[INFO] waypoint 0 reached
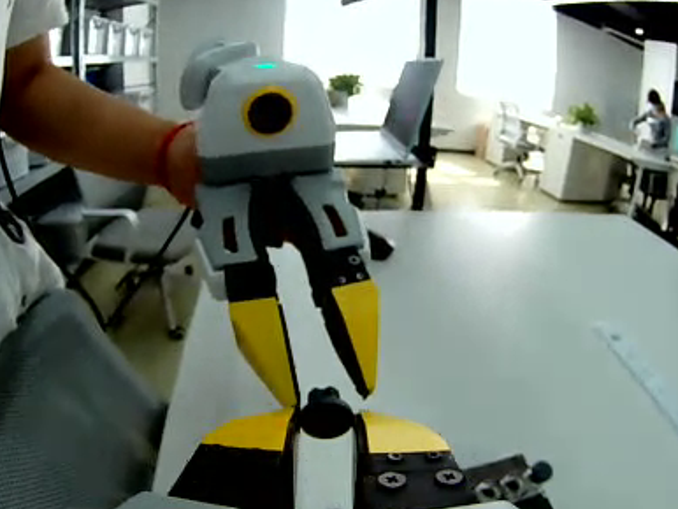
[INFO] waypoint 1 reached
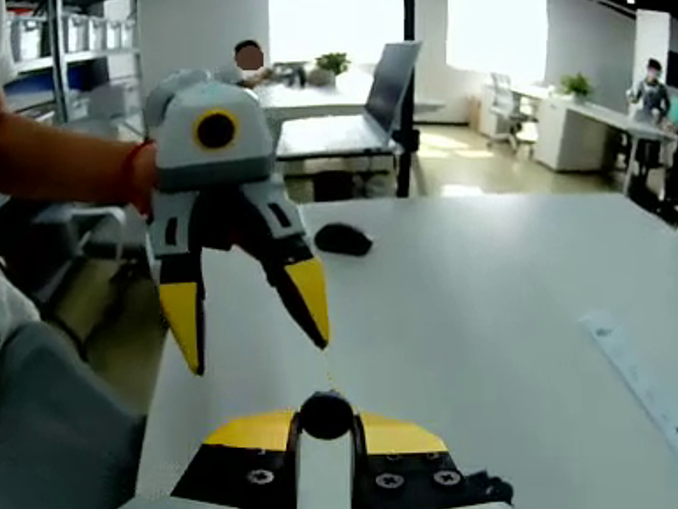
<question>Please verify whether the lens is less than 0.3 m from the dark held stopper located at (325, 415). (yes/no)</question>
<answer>yes</answer>
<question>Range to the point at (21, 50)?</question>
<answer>1.08 m</answer>
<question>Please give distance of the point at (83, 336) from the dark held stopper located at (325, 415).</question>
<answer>1.71 m</answer>
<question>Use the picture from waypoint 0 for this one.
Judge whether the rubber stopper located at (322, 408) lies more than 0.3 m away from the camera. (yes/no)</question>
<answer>no</answer>
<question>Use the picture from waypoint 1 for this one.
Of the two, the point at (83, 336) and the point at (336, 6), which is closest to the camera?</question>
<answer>the point at (83, 336)</answer>
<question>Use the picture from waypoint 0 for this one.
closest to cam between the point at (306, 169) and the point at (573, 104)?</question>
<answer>the point at (306, 169)</answer>
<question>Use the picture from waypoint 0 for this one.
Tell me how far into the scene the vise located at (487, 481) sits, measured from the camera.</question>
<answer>0.23 m</answer>
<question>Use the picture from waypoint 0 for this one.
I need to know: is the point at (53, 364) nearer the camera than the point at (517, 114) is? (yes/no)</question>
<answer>yes</answer>
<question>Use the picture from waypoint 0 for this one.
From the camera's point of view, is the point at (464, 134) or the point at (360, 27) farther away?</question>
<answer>the point at (464, 134)</answer>
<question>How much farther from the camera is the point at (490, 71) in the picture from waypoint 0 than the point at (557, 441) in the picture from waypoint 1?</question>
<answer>3.98 m</answer>
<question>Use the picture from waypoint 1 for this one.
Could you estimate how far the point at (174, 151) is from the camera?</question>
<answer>0.21 m</answer>
